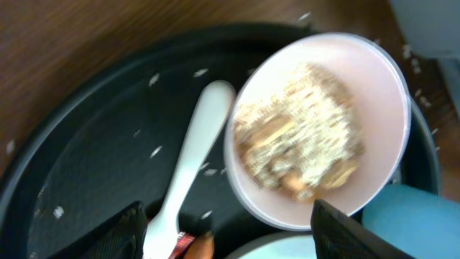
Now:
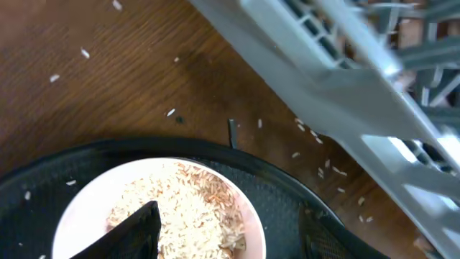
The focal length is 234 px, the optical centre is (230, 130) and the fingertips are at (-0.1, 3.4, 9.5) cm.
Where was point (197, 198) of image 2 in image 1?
[329, 99]
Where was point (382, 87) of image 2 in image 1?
out of view
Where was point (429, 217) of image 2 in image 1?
out of view
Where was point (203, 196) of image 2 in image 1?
[334, 98]
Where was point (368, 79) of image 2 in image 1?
out of view
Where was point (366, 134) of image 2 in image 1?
out of view
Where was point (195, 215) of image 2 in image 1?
[328, 115]
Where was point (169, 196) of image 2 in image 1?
[305, 94]
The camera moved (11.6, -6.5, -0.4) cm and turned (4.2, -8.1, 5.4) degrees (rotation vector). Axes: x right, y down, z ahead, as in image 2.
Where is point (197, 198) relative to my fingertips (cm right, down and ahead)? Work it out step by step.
Same point in image 1: (329, 99)
Lens distortion: small
Without the rotation = (329, 99) rotated by (-4.2, 8.1, -5.4) degrees = (367, 103)
Parallax in x = 367 - 197 = 170 px
Pixels from centre = 367 - 230 = 137 px
Depth = (focal length * move right - pixels from centre * move ahead) / parallax = (234 * 11.6 - 137 * (-0.4)) / 170 = (2714.4 - (-54.8)) / 170 = 2769.2 / 170 = 16.3 cm
Right of the camera = (x - centre x) * depth / focal length = (197 - 230) * 16.3 / 234 = -2.3 cm
Down from the camera = (y - centre y) * depth / focal length = (198 - 130) * 16.3 / 234 = 4.7 cm
From the fingertips = (right, down, depth) - fingertips = (-2.3, 4.7, 16.3) - (-0.1, 3.4, 9.5) = (-2.2, 1.3, 6.8) cm
If I closed now, would that point be between the fingertips? no
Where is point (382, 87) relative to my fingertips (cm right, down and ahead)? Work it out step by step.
Same point in image 1: out of view, so can't triangulate
Depth ≈ 8.4 cm
Right of the camera = (x - centre x) * depth / focal length = (382 - 230) * 8.4 / 234 = 5.5 cm
Down from the camera = (y - centre y) * depth / focal length = (87 - 130) * 8.4 / 234 = -1.5 cm
From the fingertips = (right, down, depth) - fingertips = (5.5, -1.5, 8.4) - (-0.1, 3.4, 9.5) = (5.6, -4.9, -1.1) cm
If I closed now, would that point be between the fingertips? no
